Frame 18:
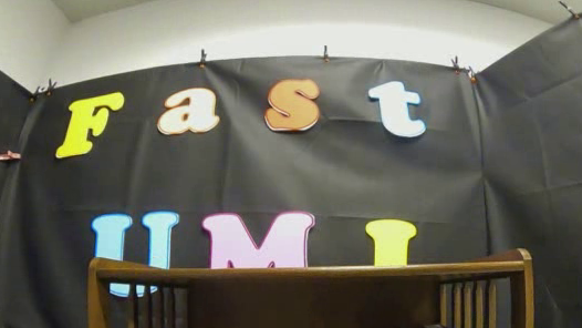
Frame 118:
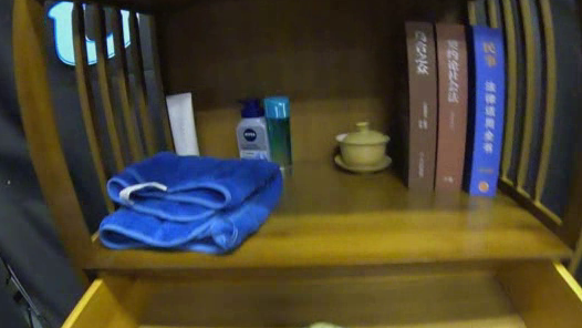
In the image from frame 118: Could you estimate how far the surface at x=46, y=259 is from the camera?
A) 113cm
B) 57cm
A)

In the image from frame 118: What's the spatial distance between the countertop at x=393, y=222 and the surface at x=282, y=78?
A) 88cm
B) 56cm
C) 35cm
C)

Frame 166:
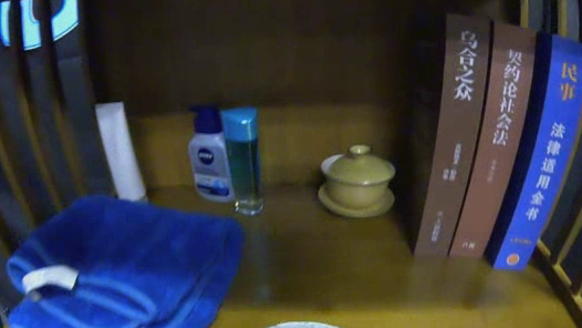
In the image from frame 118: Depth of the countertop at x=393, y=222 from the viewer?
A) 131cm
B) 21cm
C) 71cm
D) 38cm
D)

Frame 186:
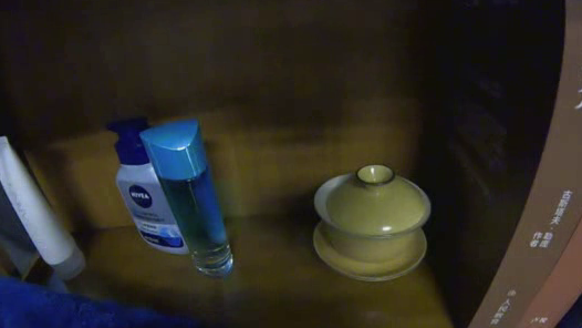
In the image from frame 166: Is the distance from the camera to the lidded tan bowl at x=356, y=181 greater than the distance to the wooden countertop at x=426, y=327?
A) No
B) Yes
B)

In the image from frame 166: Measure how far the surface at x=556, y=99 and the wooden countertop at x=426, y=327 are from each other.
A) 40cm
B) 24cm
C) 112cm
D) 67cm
B)

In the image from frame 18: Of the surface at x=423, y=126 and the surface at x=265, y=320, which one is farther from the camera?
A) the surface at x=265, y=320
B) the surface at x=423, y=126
B)

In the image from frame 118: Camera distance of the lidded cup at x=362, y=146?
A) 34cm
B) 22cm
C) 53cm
C)

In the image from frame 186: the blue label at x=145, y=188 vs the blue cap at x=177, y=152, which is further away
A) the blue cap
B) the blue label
B)

